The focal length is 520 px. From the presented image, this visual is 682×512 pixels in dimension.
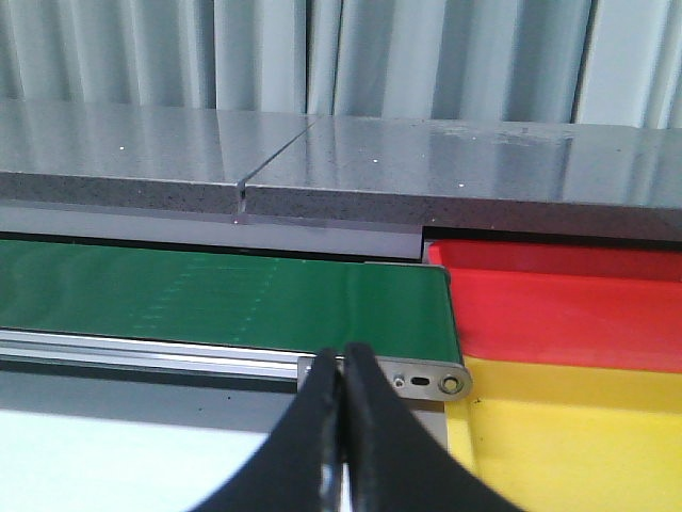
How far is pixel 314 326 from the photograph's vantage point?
382 mm

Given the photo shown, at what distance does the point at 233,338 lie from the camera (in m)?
0.366

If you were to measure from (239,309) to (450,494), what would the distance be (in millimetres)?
353

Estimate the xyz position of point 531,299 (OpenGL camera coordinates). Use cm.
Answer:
(20.9, -6.0, -56.9)

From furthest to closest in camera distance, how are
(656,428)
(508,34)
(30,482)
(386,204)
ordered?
(508,34)
(386,204)
(656,428)
(30,482)

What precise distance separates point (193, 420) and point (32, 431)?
112 mm

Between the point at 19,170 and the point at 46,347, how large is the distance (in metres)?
0.395

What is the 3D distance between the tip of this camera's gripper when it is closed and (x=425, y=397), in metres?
0.246

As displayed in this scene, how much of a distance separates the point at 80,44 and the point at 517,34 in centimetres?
100.0

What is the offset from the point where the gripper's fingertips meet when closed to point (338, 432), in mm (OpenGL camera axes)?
(-3, 2, 34)

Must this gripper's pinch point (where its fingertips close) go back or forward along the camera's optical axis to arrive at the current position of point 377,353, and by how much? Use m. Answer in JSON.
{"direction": "forward", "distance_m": 0.235}

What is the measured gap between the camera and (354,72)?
1202mm

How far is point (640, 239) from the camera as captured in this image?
59.6cm

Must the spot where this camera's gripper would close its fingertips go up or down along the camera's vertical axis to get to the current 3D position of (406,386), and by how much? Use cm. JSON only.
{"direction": "down", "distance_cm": 6.2}

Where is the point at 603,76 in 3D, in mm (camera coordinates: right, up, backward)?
(572, 360, -1139)

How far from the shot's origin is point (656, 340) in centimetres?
49.5

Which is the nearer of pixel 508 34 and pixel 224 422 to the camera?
pixel 224 422

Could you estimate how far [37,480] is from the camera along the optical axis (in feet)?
1.101

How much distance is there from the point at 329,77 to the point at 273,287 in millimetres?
874

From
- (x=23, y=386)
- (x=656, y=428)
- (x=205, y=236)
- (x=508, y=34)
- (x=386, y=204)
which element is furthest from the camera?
(x=508, y=34)

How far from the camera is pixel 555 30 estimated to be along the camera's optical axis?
113.9cm

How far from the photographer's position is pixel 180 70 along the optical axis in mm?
1280

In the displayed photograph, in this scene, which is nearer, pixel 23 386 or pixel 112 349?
pixel 112 349

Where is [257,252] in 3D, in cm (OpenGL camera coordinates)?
(-10.3, -1.1, -67.5)

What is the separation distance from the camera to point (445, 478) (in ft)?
0.217

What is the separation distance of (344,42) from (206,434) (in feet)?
3.231

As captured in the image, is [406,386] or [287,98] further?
[287,98]
